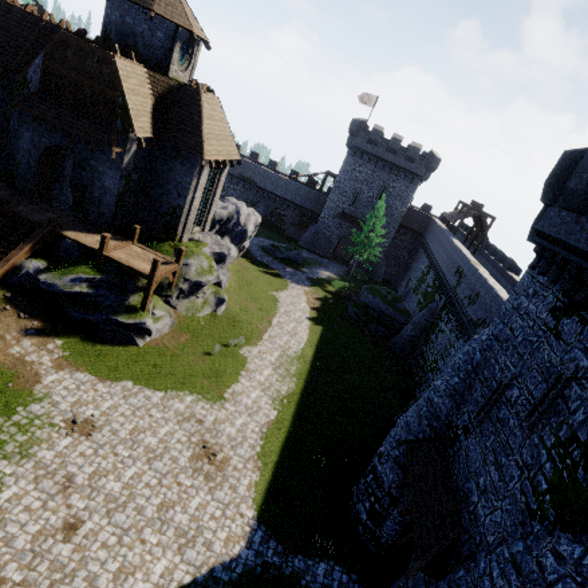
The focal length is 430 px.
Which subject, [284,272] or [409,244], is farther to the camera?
[409,244]

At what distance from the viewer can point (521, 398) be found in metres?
12.2

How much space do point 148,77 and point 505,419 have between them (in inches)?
1004

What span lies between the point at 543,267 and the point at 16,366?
2147 cm

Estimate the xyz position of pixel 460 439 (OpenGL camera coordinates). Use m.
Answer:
(5.86, -5.16, -14.66)

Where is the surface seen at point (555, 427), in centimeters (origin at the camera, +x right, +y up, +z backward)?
(644, -331, -1023)

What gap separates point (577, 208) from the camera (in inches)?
501

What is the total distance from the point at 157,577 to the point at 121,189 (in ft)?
65.3

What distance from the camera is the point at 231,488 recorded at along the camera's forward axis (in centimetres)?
1743

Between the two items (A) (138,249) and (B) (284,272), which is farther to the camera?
(B) (284,272)

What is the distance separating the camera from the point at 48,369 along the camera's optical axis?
1958 centimetres

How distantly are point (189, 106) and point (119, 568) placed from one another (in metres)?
24.0

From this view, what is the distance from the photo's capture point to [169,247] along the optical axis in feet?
89.7

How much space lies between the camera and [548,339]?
12373 mm

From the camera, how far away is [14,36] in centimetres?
2705

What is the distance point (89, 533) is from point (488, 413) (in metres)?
13.6

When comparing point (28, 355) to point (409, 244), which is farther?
point (409, 244)

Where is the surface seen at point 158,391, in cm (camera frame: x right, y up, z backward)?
(-668, -488, -2104)

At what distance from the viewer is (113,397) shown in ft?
64.1

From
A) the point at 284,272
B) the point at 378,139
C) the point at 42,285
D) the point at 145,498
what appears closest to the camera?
the point at 145,498

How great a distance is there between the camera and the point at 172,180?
27148mm

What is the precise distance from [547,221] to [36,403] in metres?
20.8

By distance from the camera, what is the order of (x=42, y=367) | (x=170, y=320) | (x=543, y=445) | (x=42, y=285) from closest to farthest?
(x=543, y=445), (x=42, y=367), (x=42, y=285), (x=170, y=320)
